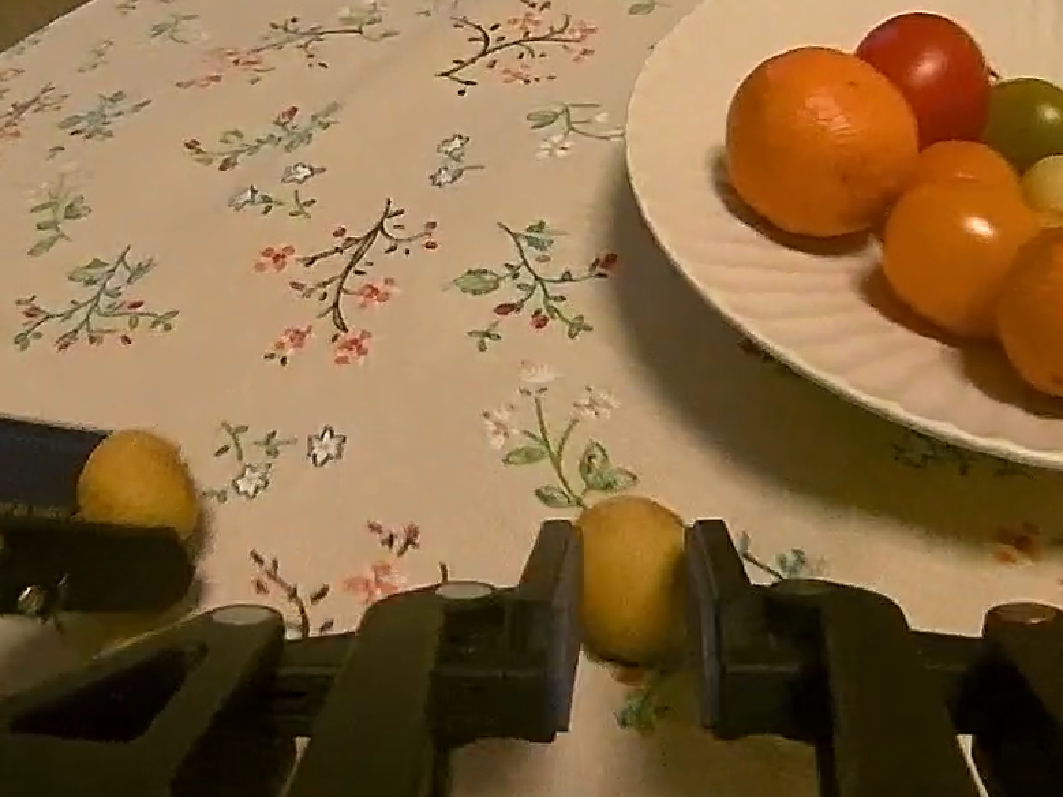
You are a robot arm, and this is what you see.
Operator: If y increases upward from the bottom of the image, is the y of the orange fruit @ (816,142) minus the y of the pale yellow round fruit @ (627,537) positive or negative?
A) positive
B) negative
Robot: A) positive
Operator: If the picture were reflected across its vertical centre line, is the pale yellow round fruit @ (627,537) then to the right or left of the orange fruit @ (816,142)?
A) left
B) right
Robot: B) right
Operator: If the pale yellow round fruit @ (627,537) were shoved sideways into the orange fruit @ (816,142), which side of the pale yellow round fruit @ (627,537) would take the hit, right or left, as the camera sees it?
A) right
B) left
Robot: A) right
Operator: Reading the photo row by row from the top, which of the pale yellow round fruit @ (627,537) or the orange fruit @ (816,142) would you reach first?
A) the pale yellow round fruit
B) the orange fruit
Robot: B) the orange fruit
